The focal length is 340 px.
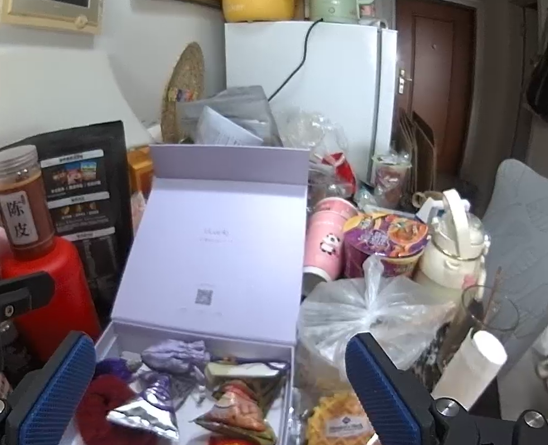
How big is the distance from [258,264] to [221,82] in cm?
93.0

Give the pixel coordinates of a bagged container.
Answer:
[356,325]

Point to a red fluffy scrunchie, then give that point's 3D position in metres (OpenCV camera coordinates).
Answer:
(111, 431), at (-0.146, 0.197, 0.252)

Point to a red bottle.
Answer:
(52, 292)

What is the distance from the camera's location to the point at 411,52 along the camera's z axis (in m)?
3.178

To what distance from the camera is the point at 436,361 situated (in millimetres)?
412

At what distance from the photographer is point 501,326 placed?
347 millimetres

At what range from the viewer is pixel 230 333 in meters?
0.365

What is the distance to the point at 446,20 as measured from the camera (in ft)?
9.452

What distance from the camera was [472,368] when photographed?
27.0 cm

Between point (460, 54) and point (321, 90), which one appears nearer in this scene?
point (321, 90)

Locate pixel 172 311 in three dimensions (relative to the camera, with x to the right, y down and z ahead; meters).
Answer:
(-0.116, 0.104, 0.378)

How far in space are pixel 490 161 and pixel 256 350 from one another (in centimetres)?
332.3

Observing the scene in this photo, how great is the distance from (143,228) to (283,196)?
195 millimetres

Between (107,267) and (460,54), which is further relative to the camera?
(460,54)

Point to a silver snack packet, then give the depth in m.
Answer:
[147,420], 0.254 m

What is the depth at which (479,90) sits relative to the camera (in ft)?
9.638

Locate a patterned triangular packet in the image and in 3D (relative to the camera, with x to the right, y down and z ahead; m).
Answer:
(236, 411), at (-0.030, 0.176, 0.285)

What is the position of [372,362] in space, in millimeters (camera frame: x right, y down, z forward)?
(32, 43, 99)

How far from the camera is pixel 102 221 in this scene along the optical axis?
40.3cm

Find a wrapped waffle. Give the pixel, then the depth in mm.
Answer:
(342, 434), 277 mm

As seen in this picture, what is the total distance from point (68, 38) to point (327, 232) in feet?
1.918

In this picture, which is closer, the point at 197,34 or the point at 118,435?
the point at 118,435
